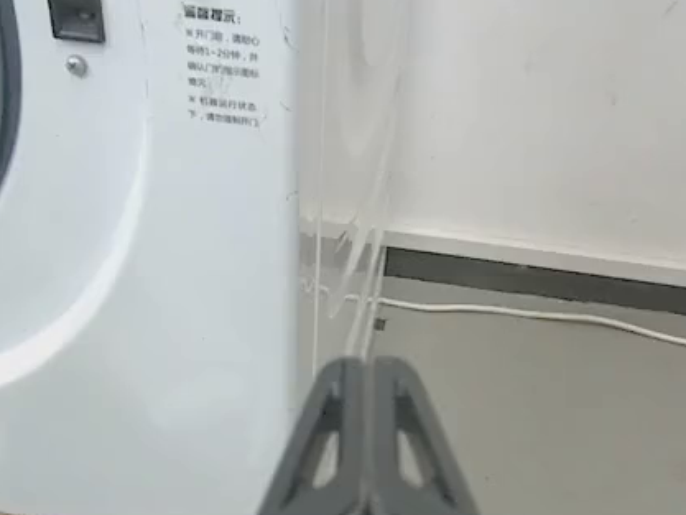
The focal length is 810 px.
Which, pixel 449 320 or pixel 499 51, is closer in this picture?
pixel 499 51

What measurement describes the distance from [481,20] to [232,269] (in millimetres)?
536

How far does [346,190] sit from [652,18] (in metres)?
0.45

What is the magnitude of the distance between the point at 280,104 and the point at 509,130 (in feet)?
1.91

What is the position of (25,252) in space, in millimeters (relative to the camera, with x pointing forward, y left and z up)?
(419, 165, 3)

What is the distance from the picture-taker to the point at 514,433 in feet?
2.64

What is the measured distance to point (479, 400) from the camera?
83.8 cm

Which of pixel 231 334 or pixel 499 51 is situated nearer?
pixel 231 334

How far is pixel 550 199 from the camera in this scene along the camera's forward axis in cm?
90.0

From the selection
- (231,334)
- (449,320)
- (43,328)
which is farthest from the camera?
(449,320)

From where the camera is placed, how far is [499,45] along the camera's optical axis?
825 mm

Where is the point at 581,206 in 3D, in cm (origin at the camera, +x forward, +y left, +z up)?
(89.8, -26.3, 5.6)

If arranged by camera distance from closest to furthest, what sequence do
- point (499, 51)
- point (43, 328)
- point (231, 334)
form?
point (231, 334), point (43, 328), point (499, 51)

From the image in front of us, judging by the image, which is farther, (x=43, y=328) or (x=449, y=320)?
(x=449, y=320)

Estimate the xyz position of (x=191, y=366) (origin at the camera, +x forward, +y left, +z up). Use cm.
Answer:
(41.2, 7.8, -5.6)

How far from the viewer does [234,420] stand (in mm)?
429

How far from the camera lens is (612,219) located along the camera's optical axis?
0.90 m

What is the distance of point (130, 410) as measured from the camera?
43.9cm

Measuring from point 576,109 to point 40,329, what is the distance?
1.982 feet

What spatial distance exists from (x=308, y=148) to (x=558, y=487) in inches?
20.45

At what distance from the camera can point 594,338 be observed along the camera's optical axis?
3.027 feet

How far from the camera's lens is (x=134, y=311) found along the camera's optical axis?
1.310 feet

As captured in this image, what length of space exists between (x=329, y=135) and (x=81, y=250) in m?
0.14
